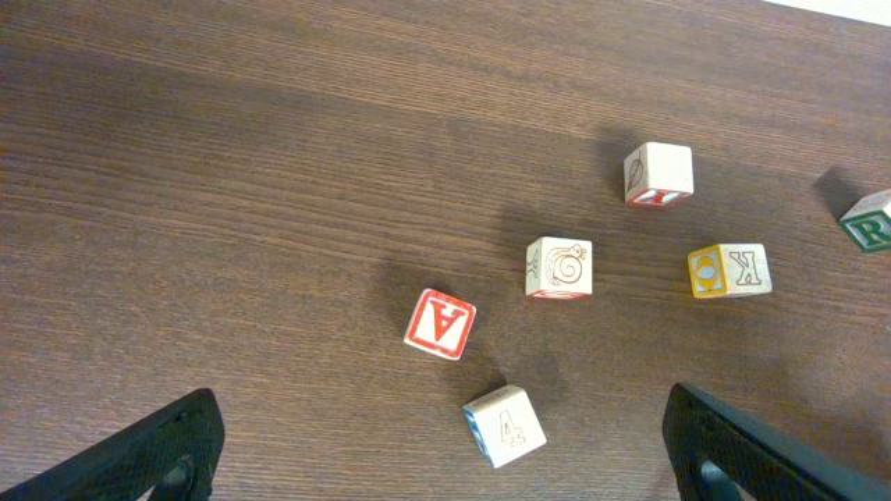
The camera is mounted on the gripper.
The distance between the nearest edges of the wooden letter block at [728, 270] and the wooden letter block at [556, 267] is 0.079 metres.
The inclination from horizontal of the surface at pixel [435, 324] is 3 deg.
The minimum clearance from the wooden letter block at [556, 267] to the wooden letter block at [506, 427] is 0.052 metres.
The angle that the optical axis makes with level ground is 74 deg.
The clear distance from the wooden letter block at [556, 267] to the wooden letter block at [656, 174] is 0.055 metres.
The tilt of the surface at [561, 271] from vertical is 85 deg.
